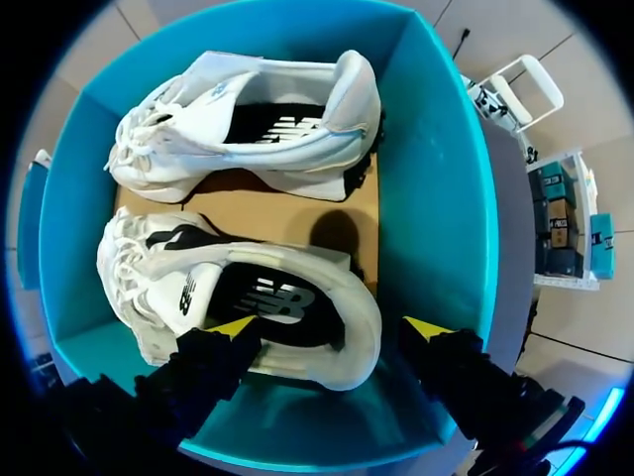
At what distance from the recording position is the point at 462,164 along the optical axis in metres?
0.079

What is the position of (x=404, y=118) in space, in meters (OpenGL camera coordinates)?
(0.056, 0.096, -0.131)

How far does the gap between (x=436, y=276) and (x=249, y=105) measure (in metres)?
0.200

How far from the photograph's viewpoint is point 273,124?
0.150 m

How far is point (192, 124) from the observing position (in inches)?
3.56

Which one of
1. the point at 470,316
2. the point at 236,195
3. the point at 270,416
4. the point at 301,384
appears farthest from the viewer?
the point at 236,195

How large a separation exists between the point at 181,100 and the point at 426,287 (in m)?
0.229

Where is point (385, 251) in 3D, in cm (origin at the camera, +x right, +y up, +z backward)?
(4.9, -0.7, -18.1)

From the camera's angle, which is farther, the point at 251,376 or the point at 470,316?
the point at 251,376

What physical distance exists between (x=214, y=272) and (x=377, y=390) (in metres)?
0.136

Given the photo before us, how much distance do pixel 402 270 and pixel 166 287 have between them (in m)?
0.158

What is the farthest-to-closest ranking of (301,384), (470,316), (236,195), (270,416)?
1. (236,195)
2. (301,384)
3. (270,416)
4. (470,316)

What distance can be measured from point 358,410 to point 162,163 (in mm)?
218

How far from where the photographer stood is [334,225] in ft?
0.640

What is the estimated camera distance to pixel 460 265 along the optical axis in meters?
0.084

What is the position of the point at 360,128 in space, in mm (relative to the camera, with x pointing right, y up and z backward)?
(16, 64, -103)

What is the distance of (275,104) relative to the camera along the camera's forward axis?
14.8cm

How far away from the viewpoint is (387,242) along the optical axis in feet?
0.582

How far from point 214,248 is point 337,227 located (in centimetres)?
12.0

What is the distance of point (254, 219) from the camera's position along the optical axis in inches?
7.41

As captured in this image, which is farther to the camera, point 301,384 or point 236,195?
point 236,195

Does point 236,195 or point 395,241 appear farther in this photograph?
point 236,195

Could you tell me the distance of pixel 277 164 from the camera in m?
0.114
